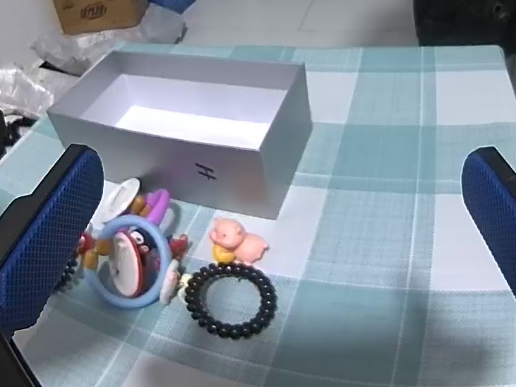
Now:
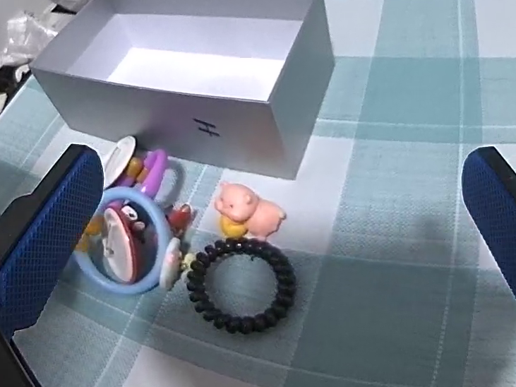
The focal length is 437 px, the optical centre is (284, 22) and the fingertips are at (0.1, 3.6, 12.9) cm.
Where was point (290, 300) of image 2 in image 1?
[271, 313]
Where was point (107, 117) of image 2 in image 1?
[115, 159]
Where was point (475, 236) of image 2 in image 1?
[429, 264]
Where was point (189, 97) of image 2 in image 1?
[191, 144]
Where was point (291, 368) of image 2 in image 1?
[271, 368]
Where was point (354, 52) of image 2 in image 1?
[329, 119]
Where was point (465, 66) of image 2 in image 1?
[424, 132]
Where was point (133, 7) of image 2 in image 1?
[137, 69]
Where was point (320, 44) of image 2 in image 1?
[301, 112]
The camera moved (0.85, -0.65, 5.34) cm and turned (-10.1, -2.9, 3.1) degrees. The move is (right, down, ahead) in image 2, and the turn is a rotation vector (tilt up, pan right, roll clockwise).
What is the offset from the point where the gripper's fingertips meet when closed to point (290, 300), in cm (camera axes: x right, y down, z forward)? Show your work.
In image 1: (271, 313)
Lens distortion: too large to triangulate
Depth by eye: about 16.8 cm
Right of the camera: about 0.3 cm
Down from the camera: about 12.5 cm
Offset = (right, down, depth) - fingertips = (0.3, 12.5, 16.8) - (0.1, 3.6, 12.9) = (0.2, 8.9, 3.9) cm
Would the fingertips close on that exact spot? no
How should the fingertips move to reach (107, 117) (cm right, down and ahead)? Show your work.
In image 1: (115, 159)
Lens distortion: significant, but it mostly cancels in the depth
With the camera's turn undone = (115, 159) rotated by (10.1, 2.9, -3.1) degrees = (151, 84)
Shift in x = 151 - 107 = 44 px
Pixels from centre = 151 - 284 = -133 px
Depth = (focal length * move right - pixels from centre * move ahead) / shift = (437 * 0.85 - (-133) * 5.34) / 44 = (371.45 - (-710.22)) / 44 = 1081.67 / 44 = 24.6 cm
Right of the camera: about -10.7 cm
Down from the camera: about 5.7 cm
Offset = (right, down, depth) - fingertips = (-10.7, 5.7, 24.6) - (0.1, 3.6, 12.9) = (-10.8, 2.1, 11.7) cm
Would the fingertips close on that exact spot? no
